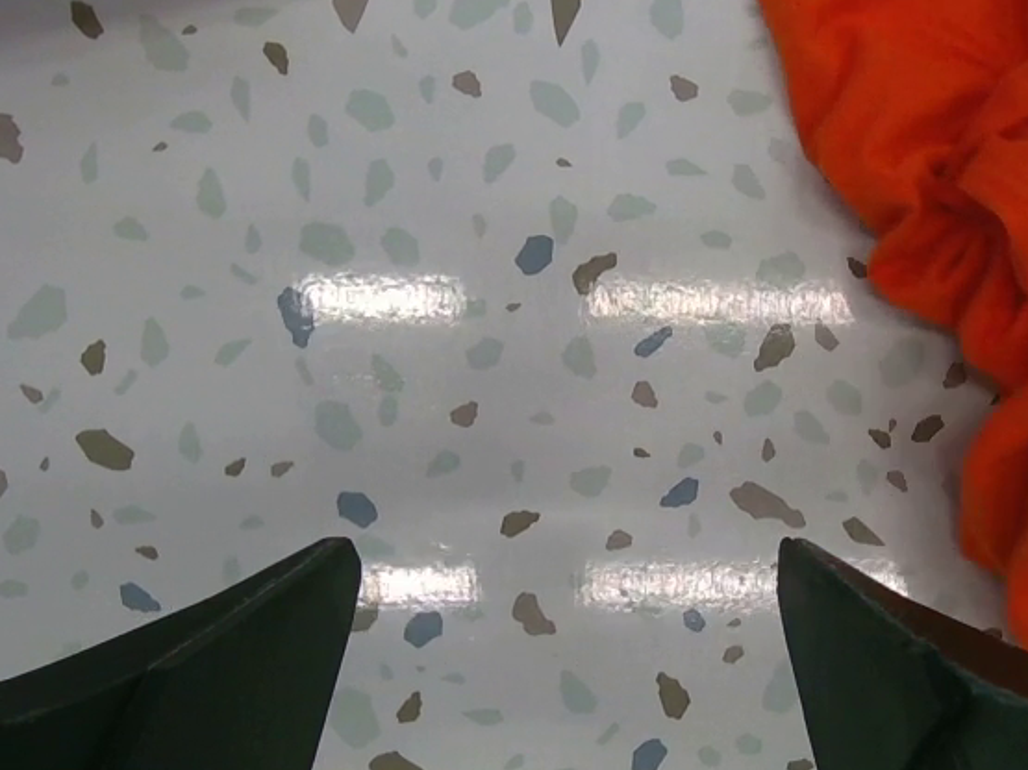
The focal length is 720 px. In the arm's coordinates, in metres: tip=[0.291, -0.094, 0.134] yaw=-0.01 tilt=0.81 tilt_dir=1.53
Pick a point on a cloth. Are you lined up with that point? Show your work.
Cloth: at (1027, 223)
Where the gripper would land if it went straight down: (565, 487)
Offset right in the picture ≈ 0.139 m
Offset up in the picture ≈ 0.086 m
Picture right, in the arm's axes = (cos(yaw), sin(yaw)) = (cos(-0.01), sin(-0.01)) = (1.000, -0.010)
Picture up, in the arm's axes = (-sin(yaw), cos(yaw)) = (0.010, 1.000)
Move = offset right * picture right + offset up * picture up = 0.139 * (1.000, -0.010) + 0.086 * (0.010, 1.000) = (0.140, 0.085) m
Goal = tip + move = (0.291, -0.094) + (0.140, 0.085) = (0.431, -0.009) m
Length of the move = sqrt(0.140^2 + 0.085^2) = 0.164 m
Lined up (within 0.02 m)? 0.164 >= 0.02, so no
